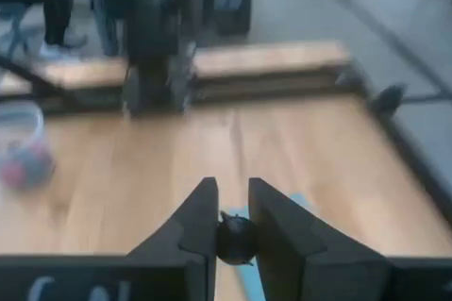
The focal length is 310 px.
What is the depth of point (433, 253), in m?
0.345
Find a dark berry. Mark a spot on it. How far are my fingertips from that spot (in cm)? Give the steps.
Where the fingertips would meet: at (228, 200), depth ≈ 10.9 cm
Dark berry: at (234, 239), depth ≈ 8.8 cm
Ahead = object depth − fingertip depth = 8.8 − 10.9 = -2.1 cm
Right of the fingertips ≈ 0.0 cm
Down from the fingertips ≈ 0.8 cm
Total distance = √(ahead² + right² + down²) = √((-2.1)² + 0.0² + 0.8²) = 2.2 cm
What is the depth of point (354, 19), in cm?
252.8
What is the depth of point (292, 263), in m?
0.063
